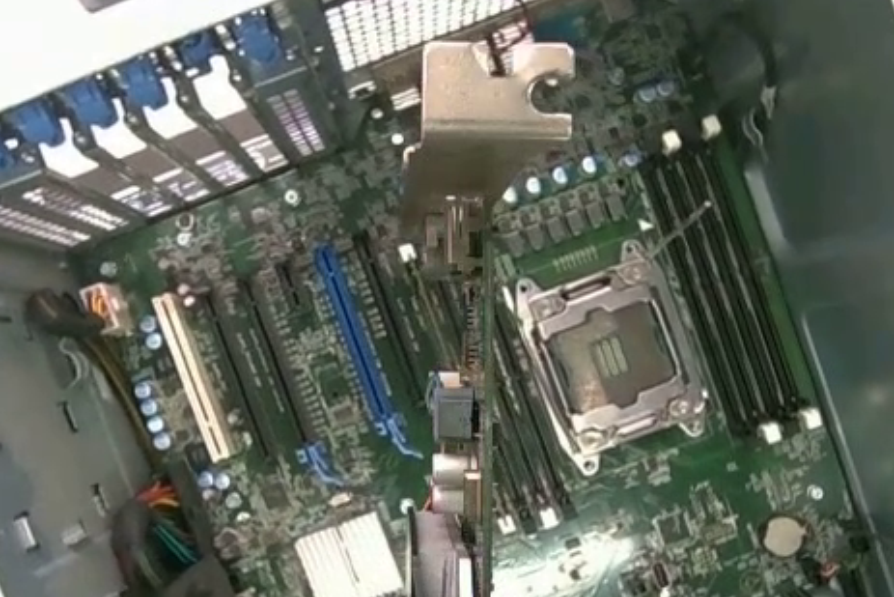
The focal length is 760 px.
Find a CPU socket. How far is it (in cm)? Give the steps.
Location: (616, 373)
Endpoints: (582, 278), (640, 436)
Span in the image = √((640 − 582)² + (436 − 278)²) = 168 px
True span ≈ 8.3 cm
Depth = focal length × true span ÷ span in the image = 760 × 8.3 ÷ 168 = 37.5 cm
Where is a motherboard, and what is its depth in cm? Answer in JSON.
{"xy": [282, 339], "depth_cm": 38.2}
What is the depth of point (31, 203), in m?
0.300
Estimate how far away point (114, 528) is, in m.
0.327
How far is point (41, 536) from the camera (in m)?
0.278
